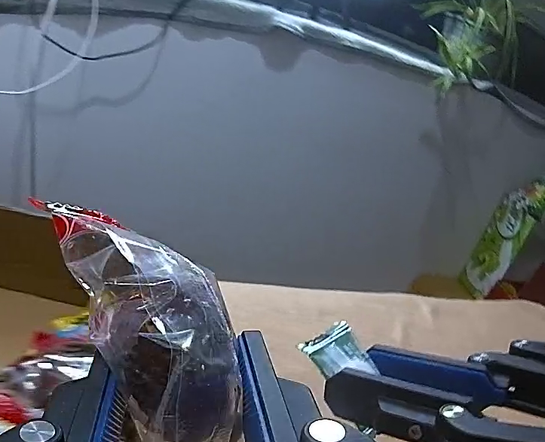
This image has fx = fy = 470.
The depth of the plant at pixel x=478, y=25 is 70.4 centimetres.
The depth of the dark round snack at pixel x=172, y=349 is 8.6 centimetres.
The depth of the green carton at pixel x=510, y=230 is 94.8 centimetres.
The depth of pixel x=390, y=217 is 90.7 centimetres.
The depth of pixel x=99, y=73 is 61.9 centimetres.
